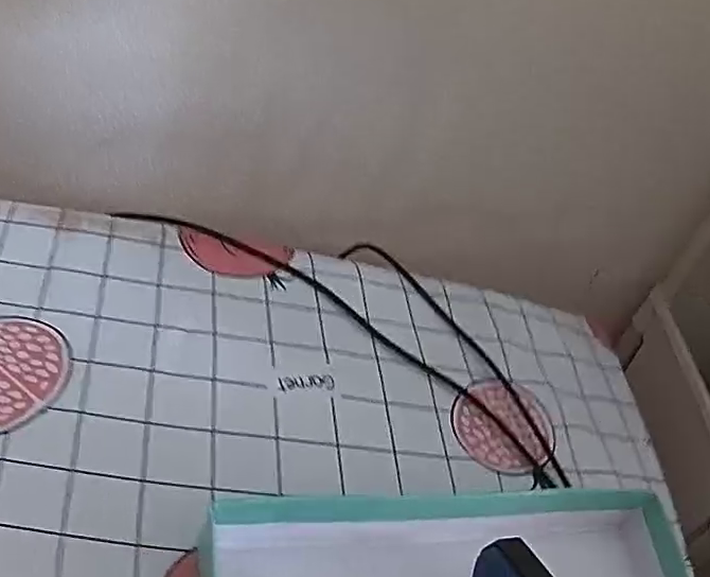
Q1. Distance of the surface at (654, 220) relative to the surface at (200, 230) in cm? Digits only.
A1. 38.2

Q2. Distance of the surface at (456, 378) relative to the surface at (437, 14) in cm? Digits only.
A2. 22.1

Q3. Distance of the surface at (392, 209) relative to the surface at (340, 290) in cm? Digits only.
A3. 12.2

